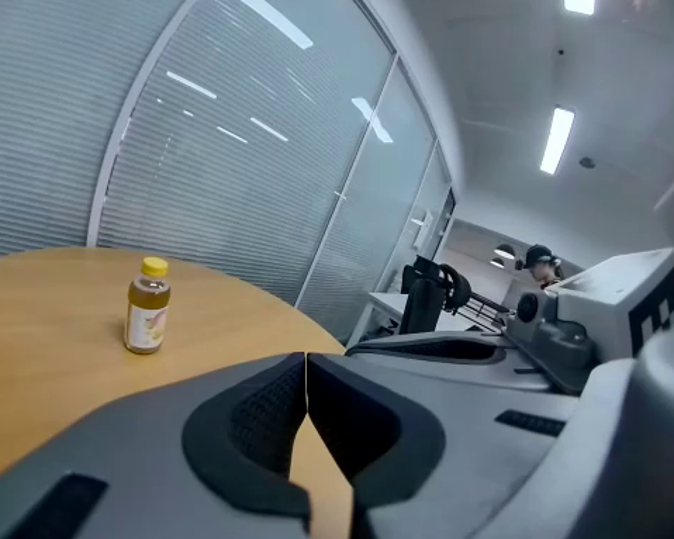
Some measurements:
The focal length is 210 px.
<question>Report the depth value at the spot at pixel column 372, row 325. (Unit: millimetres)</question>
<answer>2776 mm</answer>
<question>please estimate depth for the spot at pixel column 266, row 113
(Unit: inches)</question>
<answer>27.6 in</answer>
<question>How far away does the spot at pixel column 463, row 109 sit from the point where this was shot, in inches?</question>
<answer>85.9 in</answer>
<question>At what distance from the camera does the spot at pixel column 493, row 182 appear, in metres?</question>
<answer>3.335 m</answer>
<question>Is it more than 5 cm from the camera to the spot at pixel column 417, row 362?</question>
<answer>yes</answer>
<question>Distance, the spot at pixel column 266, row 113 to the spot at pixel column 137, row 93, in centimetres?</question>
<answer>49.0 cm</answer>
